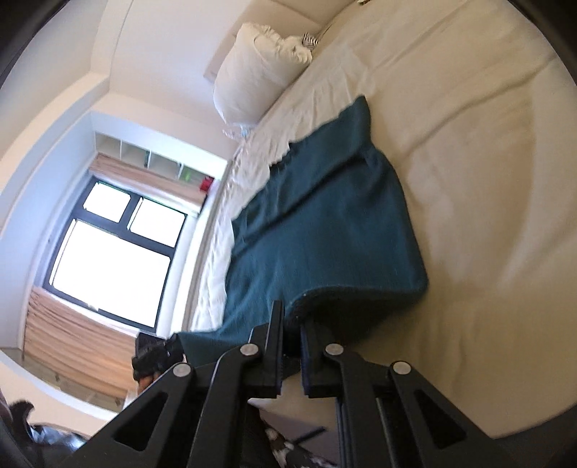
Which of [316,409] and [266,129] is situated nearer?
[316,409]

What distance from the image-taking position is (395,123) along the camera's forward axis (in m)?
0.23

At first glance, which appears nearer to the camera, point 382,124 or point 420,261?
point 420,261

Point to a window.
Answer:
(108, 248)

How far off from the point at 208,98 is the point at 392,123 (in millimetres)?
2224

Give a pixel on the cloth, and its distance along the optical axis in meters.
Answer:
(325, 223), 0.285 meters

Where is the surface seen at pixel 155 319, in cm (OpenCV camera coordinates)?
(-145.0, 77.8, 200.3)

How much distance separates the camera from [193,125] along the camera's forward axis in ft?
6.28

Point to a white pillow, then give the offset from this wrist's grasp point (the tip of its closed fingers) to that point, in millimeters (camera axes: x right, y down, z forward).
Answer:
(252, 82), offset (-201, -948, 830)

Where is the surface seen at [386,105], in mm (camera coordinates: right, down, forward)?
(147, -215, 259)

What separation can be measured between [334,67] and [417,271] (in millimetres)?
724

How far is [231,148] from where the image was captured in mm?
2111

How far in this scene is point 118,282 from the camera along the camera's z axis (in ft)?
6.16

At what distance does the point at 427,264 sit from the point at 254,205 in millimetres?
452

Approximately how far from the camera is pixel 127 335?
163.1 cm

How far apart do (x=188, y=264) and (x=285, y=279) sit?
1907 millimetres

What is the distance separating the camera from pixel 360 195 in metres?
0.24

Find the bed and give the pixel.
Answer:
[487,180]

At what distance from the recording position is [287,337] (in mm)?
102

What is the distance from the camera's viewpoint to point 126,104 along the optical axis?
58.54 inches

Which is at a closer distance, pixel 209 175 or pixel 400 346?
pixel 400 346
